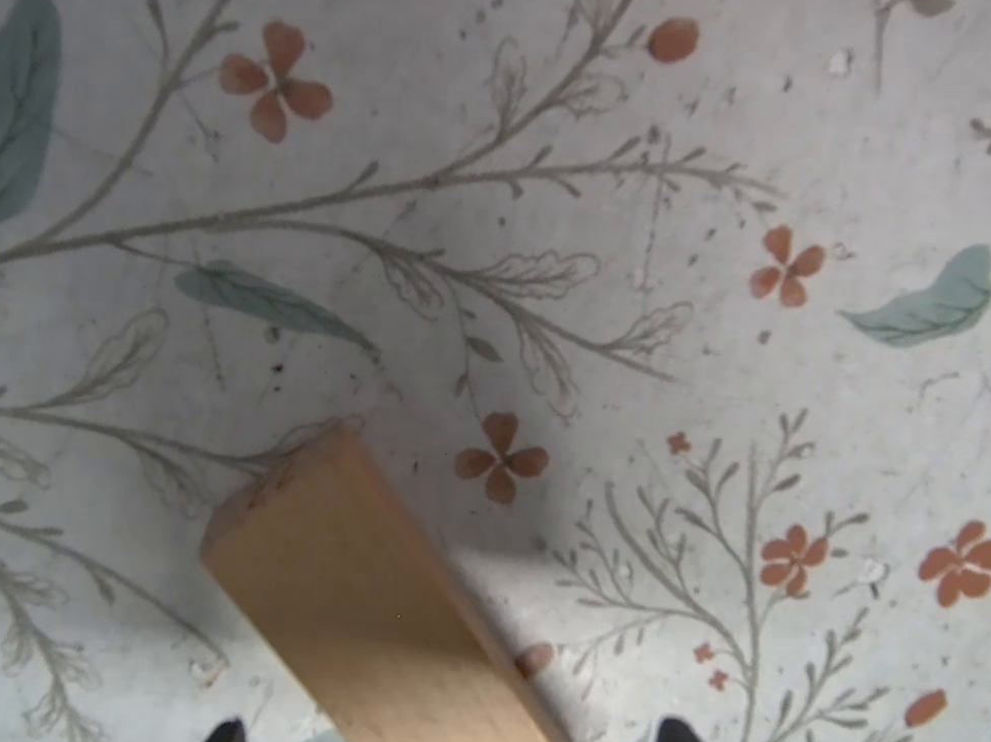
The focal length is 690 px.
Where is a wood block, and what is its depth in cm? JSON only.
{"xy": [321, 554], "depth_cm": 9.7}
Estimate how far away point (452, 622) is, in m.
0.102
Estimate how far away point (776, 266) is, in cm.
11.2
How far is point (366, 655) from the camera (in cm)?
10.1
